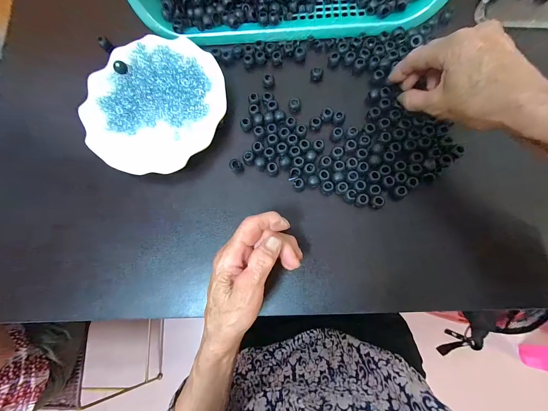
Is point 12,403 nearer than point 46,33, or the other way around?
point 46,33

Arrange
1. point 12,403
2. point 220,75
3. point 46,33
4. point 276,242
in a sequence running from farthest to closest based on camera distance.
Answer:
point 12,403 → point 46,33 → point 220,75 → point 276,242

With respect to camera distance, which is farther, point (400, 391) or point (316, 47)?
point (316, 47)

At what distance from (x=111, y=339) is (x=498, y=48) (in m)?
1.302

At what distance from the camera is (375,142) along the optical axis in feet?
0.928

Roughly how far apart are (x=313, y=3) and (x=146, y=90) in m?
0.248

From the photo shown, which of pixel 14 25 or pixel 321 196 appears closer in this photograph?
pixel 321 196

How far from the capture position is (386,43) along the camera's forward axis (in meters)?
0.301

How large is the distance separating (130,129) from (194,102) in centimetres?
9.2

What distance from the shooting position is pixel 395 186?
0.897 ft

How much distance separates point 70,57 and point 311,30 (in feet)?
1.562

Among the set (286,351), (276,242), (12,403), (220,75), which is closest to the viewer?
(276,242)

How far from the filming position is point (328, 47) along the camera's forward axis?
313mm

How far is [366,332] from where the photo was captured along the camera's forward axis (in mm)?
480

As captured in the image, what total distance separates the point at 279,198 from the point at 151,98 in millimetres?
216

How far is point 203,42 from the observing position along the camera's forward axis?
32.0cm

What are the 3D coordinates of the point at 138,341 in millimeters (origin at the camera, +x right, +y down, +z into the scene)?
(-625, 627, 1095)

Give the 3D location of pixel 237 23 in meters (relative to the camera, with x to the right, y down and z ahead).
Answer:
(-0.048, -0.241, 0.314)

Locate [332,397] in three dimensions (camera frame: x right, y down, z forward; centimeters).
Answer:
(6.8, 22.5, 27.8)

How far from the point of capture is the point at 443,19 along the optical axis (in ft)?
0.993

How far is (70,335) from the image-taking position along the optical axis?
0.604m

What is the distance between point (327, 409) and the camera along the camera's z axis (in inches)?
10.15

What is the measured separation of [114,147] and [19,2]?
1.181ft
